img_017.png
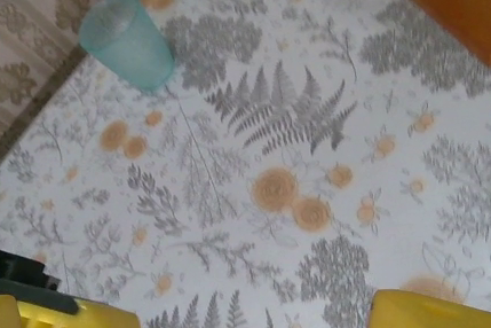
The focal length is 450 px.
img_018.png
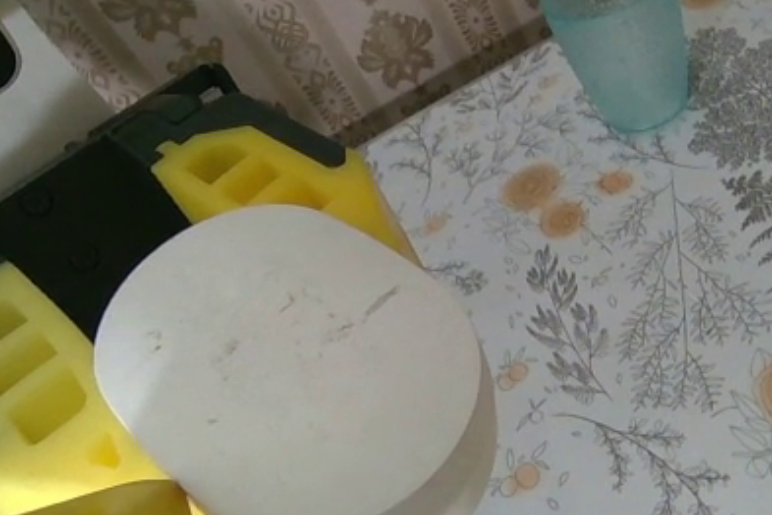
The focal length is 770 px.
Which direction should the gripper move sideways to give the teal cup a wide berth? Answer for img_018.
Left.
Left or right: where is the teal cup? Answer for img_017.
Left.
